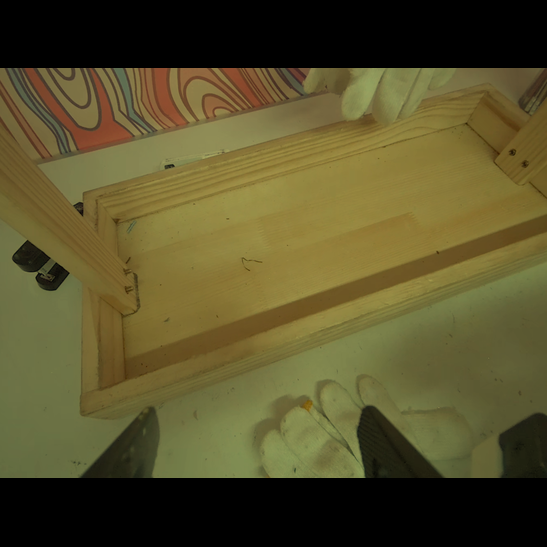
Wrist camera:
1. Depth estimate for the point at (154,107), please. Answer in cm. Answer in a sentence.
From the viewpoint of this photo, the point at (154,107) is 44.5 cm away.
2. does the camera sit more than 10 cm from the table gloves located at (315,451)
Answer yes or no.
yes
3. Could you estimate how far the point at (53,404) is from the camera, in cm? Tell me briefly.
The depth of the point at (53,404) is 25.6 cm.
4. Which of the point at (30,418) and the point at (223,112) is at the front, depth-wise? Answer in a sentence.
Comparing the point at (30,418) and the point at (223,112), the smaller distance from the camera belongs to the point at (30,418).
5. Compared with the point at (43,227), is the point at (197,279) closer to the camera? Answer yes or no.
no
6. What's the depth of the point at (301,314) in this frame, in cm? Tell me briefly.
The depth of the point at (301,314) is 29.5 cm.
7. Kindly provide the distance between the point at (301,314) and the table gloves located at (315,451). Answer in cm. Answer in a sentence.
The straight-line distance between the point at (301,314) and the table gloves located at (315,451) is 11.6 cm.
